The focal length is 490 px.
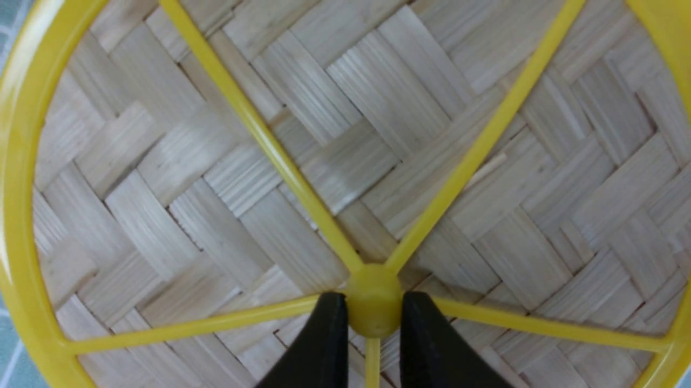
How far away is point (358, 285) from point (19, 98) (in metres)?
0.090

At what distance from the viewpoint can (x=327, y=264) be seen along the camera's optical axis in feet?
0.403

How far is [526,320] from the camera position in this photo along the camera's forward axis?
0.127 meters

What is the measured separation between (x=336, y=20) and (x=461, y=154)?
0.140ft

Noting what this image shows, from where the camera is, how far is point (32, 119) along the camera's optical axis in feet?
0.384

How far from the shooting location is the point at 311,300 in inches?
4.85

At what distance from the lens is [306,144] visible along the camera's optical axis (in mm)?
118

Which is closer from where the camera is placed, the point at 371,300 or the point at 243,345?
the point at 371,300

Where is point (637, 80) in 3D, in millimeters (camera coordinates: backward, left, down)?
(-118, -68, -29)

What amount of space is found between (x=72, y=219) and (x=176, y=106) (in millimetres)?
40

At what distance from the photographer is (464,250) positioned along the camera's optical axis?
123mm

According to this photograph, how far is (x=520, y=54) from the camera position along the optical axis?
0.373ft

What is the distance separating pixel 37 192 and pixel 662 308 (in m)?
0.167

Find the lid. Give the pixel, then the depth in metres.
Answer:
(216, 231), 0.122 metres

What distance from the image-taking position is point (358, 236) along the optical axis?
12.1 cm

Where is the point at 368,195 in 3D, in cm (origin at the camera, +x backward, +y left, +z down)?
(-12.0, -0.3, -0.2)
